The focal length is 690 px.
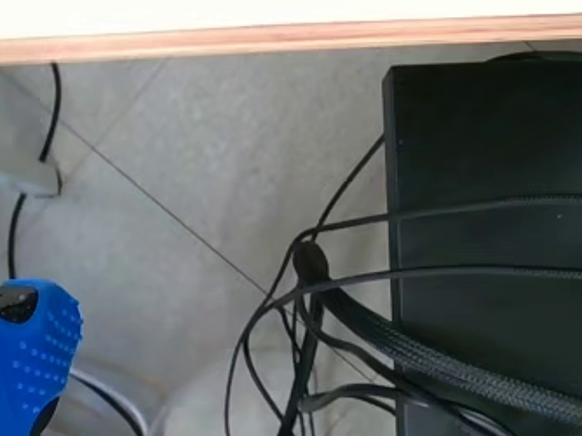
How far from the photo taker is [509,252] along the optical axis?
1.201 ft

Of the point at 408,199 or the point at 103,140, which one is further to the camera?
the point at 103,140

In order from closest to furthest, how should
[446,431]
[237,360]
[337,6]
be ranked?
[337,6] < [446,431] < [237,360]

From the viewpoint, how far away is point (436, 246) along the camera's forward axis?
36.6 cm

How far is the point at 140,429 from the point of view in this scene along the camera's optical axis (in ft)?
2.778

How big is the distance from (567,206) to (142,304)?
1.991ft

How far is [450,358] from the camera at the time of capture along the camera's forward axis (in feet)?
1.131

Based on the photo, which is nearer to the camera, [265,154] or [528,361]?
[528,361]

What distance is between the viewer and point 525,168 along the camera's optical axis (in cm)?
36.7

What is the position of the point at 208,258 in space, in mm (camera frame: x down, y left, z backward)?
(52, 104, -862)

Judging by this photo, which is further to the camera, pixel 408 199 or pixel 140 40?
pixel 408 199

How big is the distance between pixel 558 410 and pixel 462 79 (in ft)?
0.584

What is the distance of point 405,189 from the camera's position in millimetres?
365

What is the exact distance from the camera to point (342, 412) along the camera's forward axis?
86.4 cm

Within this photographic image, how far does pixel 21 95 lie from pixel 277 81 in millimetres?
320

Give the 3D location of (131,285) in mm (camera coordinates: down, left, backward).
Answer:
(85, 200, -860)

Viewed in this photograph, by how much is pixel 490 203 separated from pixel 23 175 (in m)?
0.574

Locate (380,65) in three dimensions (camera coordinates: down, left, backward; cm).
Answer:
(-18.9, -11.2, -87.3)

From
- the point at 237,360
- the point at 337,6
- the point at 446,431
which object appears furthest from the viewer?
the point at 237,360

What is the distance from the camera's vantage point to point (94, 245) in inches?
33.92

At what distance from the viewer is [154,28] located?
0.132 meters

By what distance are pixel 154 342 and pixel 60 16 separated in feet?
2.505

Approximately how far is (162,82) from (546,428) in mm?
655
